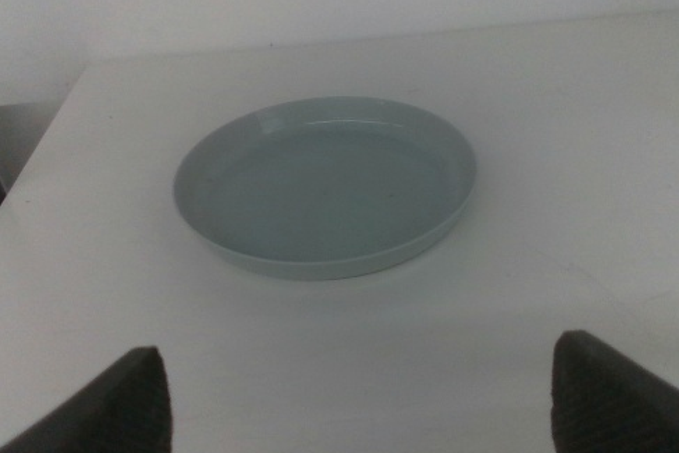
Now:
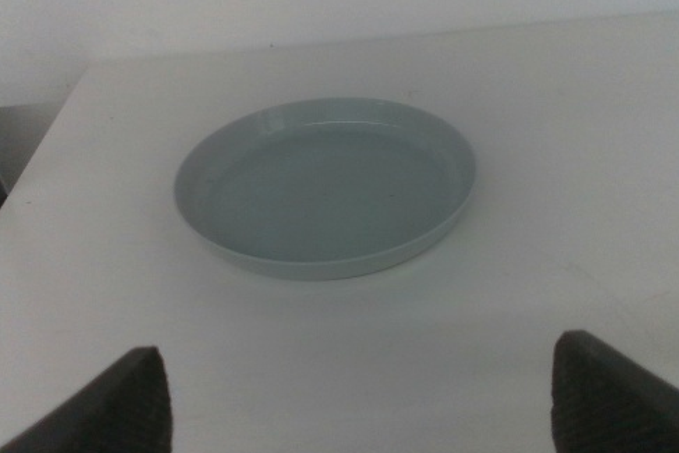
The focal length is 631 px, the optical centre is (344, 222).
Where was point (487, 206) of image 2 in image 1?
[487, 206]
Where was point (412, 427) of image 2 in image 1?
[412, 427]
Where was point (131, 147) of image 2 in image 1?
[131, 146]
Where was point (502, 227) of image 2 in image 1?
[503, 227]
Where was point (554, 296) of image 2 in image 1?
[554, 296]
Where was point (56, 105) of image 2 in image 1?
[55, 104]
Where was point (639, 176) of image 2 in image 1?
[639, 176]
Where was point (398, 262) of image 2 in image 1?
[398, 262]
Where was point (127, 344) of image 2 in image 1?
[127, 345]
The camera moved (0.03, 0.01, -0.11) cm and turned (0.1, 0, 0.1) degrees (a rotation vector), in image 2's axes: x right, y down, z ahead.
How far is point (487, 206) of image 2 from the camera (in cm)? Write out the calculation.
In image 1: (487, 206)
Lens distortion: small
Without the rotation = (487, 206) rotated by (-0.1, 0, -0.1) degrees = (487, 207)
Shift in y = 207 - 206 = 1 px, too small to triangulate
Depth: about 38.0 cm
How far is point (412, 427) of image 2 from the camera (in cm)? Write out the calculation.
In image 1: (412, 427)
Lens distortion: small
Without the rotation = (412, 427) rotated by (-0.1, 0, -0.1) degrees = (412, 428)
Shift in y = 428 - 427 = 1 px, too small to triangulate
Depth: about 25.8 cm
